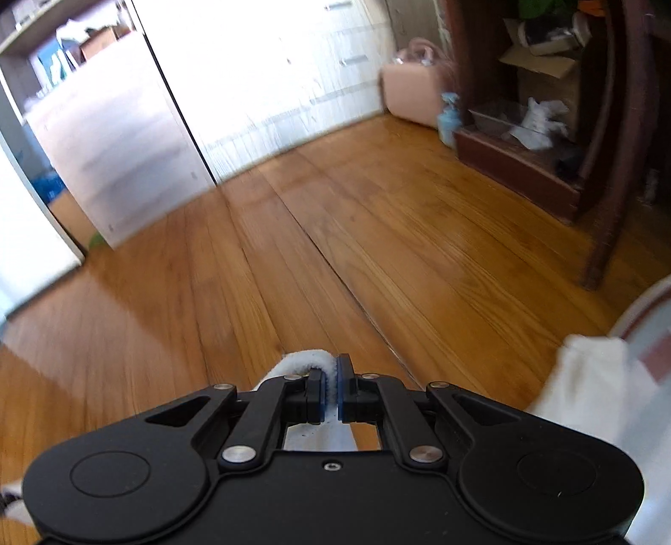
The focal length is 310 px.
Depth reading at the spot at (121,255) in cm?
~82.6 cm
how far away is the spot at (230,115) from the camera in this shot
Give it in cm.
~83.1 cm
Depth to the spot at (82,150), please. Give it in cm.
~66.7 cm
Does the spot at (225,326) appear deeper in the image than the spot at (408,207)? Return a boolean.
false
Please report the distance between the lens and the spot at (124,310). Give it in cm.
~62.9 cm
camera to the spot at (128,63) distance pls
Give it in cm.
~59.0 cm
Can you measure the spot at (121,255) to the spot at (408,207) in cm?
~84.4 cm
